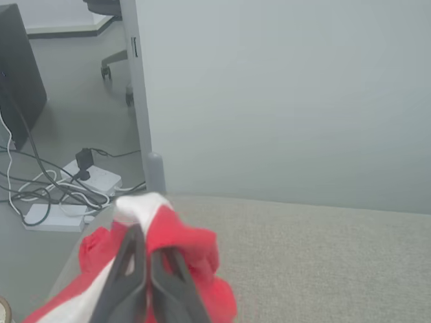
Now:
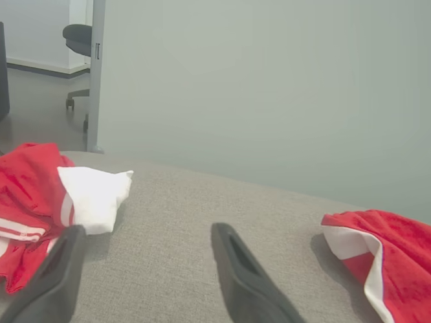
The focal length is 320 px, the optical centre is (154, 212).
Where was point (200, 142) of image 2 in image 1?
[278, 134]
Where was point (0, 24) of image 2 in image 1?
[14, 7]
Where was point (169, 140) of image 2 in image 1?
[238, 137]
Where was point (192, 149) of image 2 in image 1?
[268, 144]
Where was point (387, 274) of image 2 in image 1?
out of view
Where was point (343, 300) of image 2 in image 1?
out of view
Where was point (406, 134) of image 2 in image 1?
out of view
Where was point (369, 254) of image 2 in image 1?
out of view
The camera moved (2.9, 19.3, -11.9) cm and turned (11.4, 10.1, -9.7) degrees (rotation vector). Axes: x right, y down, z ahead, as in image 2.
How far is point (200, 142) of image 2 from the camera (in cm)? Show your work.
In image 1: (278, 134)
Lens distortion: small
Without the rotation = (278, 134) rotated by (-11.4, -10.1, 9.7) degrees = (220, 217)
Disparity in y = 217 - 142 = 75 px
Pixels from centre = 217 - 212 = 5 px
Depth = (focal length · move down - pixels from centre · move ahead) / disparity = (320 · 19.3 - 5 · (-11.9)) / 75 = (6176 - (-59.5)) / 75 = 6235.5 / 75 = 83.1 cm
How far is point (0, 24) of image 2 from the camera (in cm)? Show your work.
In image 1: (14, 7)
Lens distortion: too large to triangulate
Depth ≈ 153.6 cm
